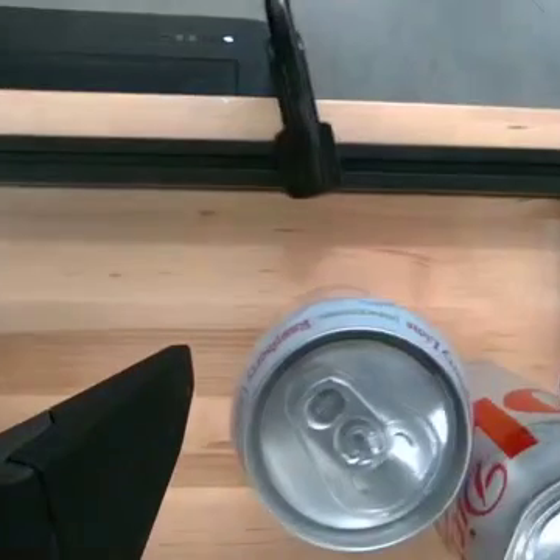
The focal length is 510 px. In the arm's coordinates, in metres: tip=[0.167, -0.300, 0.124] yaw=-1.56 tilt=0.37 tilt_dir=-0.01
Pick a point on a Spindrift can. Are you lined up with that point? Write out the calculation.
Spindrift can: pixel (352, 409)
Spot straight below the gripper: (388, 360)
Offset right in the image ≈ -0.008 m
Offset up in the image ≈ -0.011 m
Image right, in the arm's axes = (cos(yaw), sin(yaw)) = (cos(-1.56), sin(-1.56)) = (0.011, -1.000)
Image up, in the arm's axes = (-sin(yaw), cos(yaw)) = (1.000, 0.011)
Move = offset right · image right + offset up · image up = -0.008 · (0.011, -1.000) + (-0.011) · (1.000, 0.011) = (-0.011, 0.008) m
Target = tip + move = (0.167, -0.300) + (-0.011, 0.008) = (0.156, -0.292) m
Distance to move = √((-0.011)² + 0.008²) = 0.014 m
Lined up (within 0.02 m)? 0.014 < 0.02, so yes
